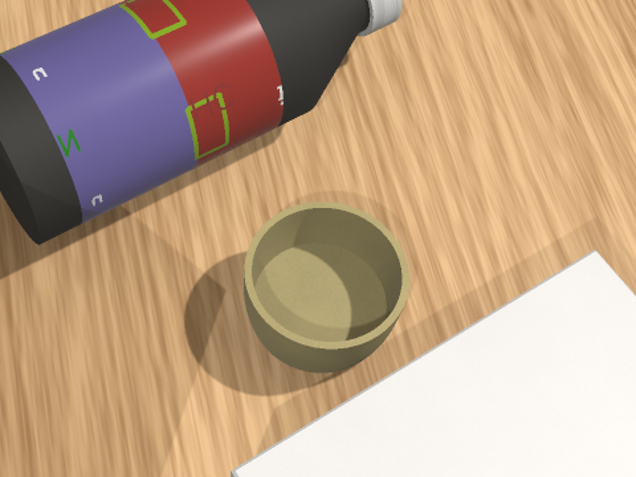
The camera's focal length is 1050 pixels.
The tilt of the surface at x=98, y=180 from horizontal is 73°.
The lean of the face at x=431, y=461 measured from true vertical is 90°.
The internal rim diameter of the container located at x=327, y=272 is 2 in.
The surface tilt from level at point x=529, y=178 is 0°.
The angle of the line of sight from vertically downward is 30°.
